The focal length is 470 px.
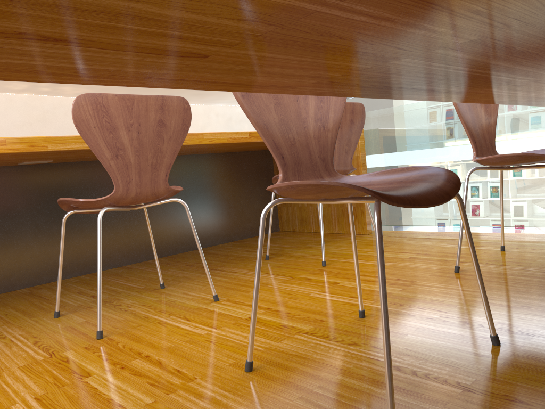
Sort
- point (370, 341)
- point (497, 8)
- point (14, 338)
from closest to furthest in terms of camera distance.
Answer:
point (497, 8) < point (370, 341) < point (14, 338)

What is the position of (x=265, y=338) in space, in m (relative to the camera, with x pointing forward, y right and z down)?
(1.21, -0.02, 0.34)

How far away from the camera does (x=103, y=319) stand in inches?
60.2

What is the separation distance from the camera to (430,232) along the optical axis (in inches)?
101

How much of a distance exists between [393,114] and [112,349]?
6.52 ft

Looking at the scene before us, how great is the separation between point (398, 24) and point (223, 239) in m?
2.52

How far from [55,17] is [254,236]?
2751mm

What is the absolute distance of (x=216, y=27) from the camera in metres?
0.41

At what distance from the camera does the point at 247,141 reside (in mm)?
2102

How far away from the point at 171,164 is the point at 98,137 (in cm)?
25

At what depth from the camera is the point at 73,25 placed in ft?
1.21

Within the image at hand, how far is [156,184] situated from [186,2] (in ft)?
3.94

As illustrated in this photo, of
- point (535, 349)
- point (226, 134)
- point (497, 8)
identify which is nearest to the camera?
point (497, 8)

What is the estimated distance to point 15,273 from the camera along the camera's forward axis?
212 centimetres

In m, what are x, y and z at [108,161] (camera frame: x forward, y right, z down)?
(1.39, -0.48, -0.13)

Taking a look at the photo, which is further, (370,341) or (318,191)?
(370,341)

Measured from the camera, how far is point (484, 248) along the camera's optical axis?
2023 mm

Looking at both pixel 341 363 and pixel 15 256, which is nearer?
pixel 341 363

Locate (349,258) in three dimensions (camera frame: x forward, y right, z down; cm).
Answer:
(211, 35, 24)

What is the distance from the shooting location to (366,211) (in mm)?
2695

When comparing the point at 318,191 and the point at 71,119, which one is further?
the point at 71,119

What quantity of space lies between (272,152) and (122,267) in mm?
1669

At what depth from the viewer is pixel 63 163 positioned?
89.2 inches
